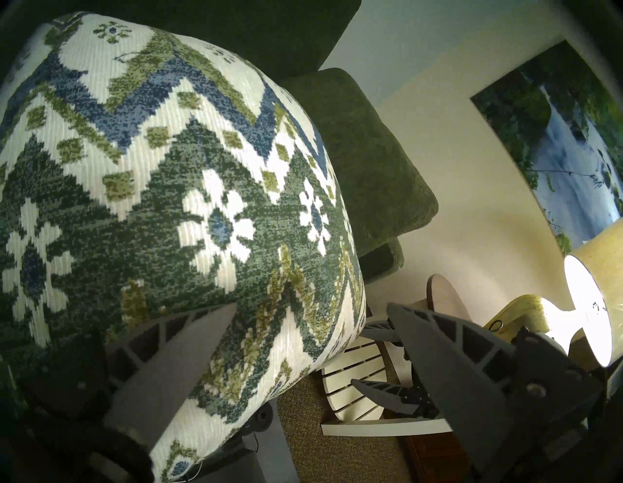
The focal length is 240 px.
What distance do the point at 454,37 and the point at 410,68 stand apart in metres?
0.323

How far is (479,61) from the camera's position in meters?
1.089

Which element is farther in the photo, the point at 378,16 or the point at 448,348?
the point at 378,16

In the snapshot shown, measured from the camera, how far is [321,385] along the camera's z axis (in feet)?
3.341

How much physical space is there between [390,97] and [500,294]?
53.82 inches

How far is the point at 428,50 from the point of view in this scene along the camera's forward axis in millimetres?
1153

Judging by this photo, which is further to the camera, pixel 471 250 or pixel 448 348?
pixel 471 250

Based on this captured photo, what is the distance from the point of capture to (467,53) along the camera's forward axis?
1121 millimetres

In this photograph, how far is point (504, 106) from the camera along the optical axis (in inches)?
41.35

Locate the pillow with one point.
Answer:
(169,202)

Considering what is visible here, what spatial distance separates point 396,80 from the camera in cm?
133.8

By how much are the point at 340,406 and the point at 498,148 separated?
1.470 m

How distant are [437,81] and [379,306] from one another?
4.791 ft

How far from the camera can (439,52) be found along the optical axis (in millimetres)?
1183

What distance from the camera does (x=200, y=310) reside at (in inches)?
3.73

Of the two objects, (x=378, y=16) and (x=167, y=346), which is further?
(x=378, y=16)

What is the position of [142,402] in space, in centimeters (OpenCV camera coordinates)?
(-4.6, 4.4, 5.5)

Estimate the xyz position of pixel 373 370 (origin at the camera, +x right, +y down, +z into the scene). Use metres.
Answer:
(0.319, 0.648, 1.153)
